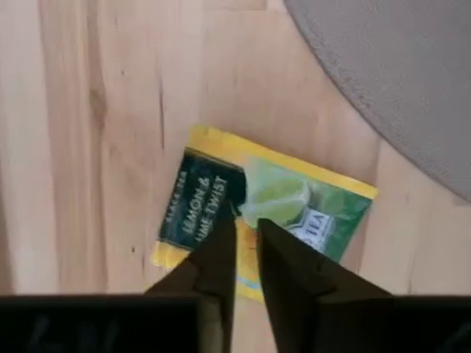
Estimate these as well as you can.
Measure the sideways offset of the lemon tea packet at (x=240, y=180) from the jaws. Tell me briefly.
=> Best guess: 0.1 cm left.
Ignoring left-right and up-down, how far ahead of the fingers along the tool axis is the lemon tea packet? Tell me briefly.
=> The lemon tea packet is 2.4 cm ahead.
